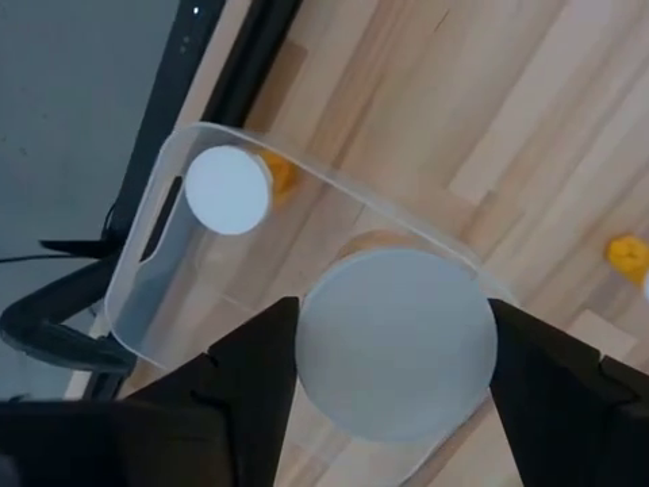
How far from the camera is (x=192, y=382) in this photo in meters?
0.07

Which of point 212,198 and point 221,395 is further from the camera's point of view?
point 212,198

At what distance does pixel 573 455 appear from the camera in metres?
0.07

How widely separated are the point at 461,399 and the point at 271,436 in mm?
38

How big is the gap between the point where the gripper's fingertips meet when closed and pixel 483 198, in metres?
0.18

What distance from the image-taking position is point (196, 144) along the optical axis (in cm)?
25.1

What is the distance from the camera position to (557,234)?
0.25 m

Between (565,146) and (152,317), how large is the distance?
0.993 ft

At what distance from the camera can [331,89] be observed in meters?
0.27

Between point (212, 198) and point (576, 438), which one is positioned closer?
point (576, 438)

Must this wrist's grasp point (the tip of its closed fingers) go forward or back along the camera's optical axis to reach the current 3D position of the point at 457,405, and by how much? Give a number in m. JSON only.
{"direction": "back", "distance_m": 0.023}

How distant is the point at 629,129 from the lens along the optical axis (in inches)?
9.05

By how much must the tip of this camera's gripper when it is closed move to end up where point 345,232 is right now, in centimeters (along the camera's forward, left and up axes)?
(18.0, 0.4, 2.8)

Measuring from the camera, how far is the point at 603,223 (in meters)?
0.24

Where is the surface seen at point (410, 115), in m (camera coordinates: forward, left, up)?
(0.259, -0.052, 0.076)

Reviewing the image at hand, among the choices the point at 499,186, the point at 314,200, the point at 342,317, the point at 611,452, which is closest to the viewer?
the point at 611,452

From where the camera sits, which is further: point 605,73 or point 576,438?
point 605,73

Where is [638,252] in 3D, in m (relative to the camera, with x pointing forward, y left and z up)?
(0.234, -0.178, -0.005)

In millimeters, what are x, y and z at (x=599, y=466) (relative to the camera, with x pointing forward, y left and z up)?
(60, -40, -32)

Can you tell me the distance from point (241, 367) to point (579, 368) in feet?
0.18

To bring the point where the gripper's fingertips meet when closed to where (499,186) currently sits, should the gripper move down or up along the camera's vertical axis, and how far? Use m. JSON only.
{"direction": "up", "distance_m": 0.055}

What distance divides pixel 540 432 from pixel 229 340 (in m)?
0.06

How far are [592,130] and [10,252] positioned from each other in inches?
64.10

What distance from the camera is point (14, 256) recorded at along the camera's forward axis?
4.634 feet

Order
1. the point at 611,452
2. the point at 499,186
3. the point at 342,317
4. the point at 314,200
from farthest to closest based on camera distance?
1. the point at 314,200
2. the point at 499,186
3. the point at 342,317
4. the point at 611,452

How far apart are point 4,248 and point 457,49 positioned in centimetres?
158.5

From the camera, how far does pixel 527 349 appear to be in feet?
0.26
